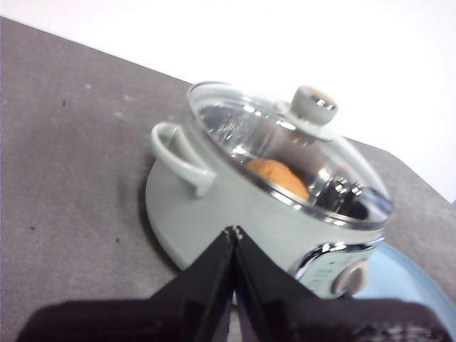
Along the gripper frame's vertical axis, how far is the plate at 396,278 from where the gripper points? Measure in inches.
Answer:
Move 9.6in down.
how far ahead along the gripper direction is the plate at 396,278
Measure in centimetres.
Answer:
About 27.8cm, forward only.
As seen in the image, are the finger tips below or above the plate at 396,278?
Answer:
In the image, the finger tips are above the plate at 396,278.
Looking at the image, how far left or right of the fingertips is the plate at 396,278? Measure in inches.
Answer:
About 9.4in right, I think.
